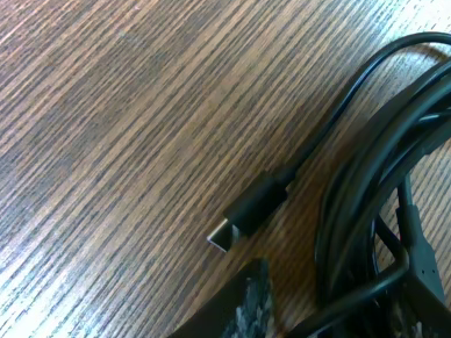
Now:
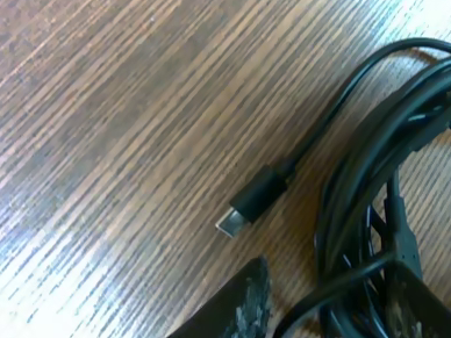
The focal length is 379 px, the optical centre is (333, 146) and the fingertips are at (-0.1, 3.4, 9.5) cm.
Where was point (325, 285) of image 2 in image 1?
[329, 307]
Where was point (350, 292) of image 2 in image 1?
[354, 313]
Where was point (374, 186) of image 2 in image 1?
[383, 193]
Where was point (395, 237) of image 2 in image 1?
[412, 251]
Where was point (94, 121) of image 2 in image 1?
[70, 122]
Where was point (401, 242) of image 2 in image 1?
[419, 256]
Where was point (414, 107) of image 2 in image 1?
[426, 106]
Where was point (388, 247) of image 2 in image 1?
[401, 262]
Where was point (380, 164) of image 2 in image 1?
[388, 169]
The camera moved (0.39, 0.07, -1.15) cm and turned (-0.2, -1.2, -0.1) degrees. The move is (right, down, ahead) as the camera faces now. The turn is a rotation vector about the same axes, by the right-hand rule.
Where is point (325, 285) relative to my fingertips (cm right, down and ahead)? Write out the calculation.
Same point in image 1: (329, 307)
Lens distortion: small
Corrected for the turn = (329, 307) rotated by (0.2, 1.2, 0.1) degrees = (337, 305)
Disparity in y = 305 - 285 = 20 px
Pixels from centre = 305 - 146 = 159 px
Depth = (focal length × move down - pixels from centre × move ahead) / disparity = (379 × 0.07 - 159 × (-1.15)) / 20 = (26.53 - (-182.85)) / 20 = 209.38 / 20 = 10.5 cm
Right of the camera = (x - centre x) × depth / focal length = (325 - 333) × 10.5 / 379 = -0.2 cm
Down from the camera = (y - centre y) × depth / focal length = (285 - 146) × 10.5 / 379 = 3.9 cm
From the fingertips = (right, down, depth) - fingertips = (-0.2, 3.9, 10.5) - (-0.1, 3.4, 9.5) = (-0.1, 0.5, 1.0) cm
Between the fingers? maybe
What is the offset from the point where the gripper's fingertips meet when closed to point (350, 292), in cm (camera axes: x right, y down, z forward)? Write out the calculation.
Same point in image 1: (354, 313)
Lens distortion: small
Corrected for the turn = (354, 313) rotated by (0.2, 1.2, 0.1) degrees = (362, 312)
Disparity in y = 312 - 292 = 20 px
Pixels from centre = 312 - 146 = 166 px
Depth = (focal length × move down - pixels from centre × move ahead) / disparity = (379 × 0.07 - 166 × (-1.15)) / 20 = (26.53 - (-190.9)) / 20 = 217.43 / 20 = 10.9 cm
Right of the camera = (x - centre x) × depth / focal length = (350 - 333) × 10.9 / 379 = 0.5 cm
Down from the camera = (y - centre y) × depth / focal length = (292 - 146) × 10.9 / 379 = 4.2 cm
From the fingertips = (right, down, depth) - fingertips = (0.5, 4.2, 10.9) - (-0.1, 3.4, 9.5) = (0.6, 0.8, 1.4) cm
Between the fingers? maybe
